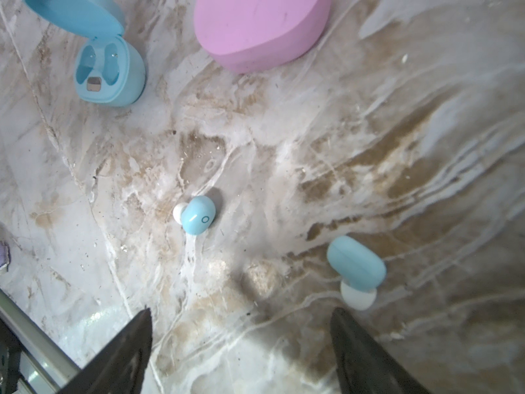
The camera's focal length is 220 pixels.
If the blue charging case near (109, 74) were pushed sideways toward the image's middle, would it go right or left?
Right
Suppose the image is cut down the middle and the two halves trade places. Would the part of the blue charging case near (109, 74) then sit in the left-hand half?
No
